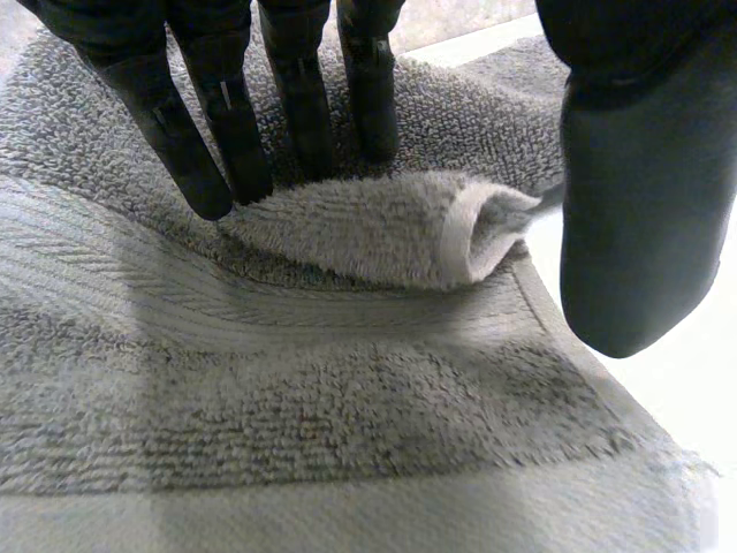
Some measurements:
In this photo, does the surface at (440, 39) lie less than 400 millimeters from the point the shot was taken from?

no

